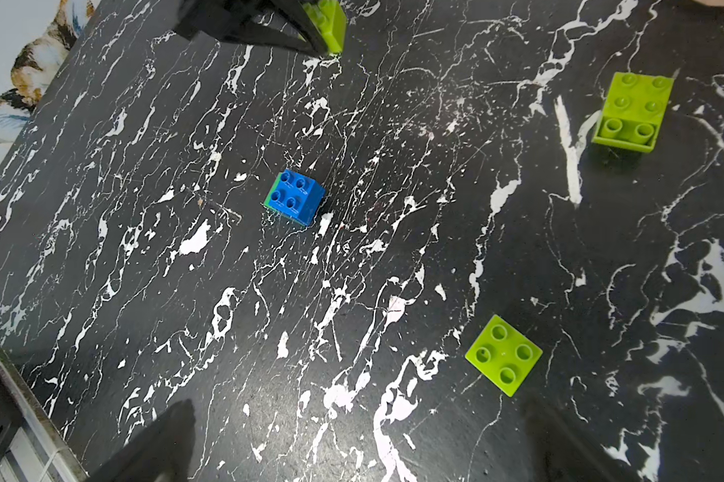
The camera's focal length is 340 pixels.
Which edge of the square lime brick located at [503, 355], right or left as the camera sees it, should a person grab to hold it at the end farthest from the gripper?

right

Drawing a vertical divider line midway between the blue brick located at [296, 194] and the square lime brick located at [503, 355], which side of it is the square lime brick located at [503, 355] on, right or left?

right

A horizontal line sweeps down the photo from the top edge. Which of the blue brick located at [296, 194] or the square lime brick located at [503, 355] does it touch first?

the blue brick

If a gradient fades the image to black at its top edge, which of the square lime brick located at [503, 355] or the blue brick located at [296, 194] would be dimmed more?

the blue brick

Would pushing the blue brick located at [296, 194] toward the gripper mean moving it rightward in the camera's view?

yes

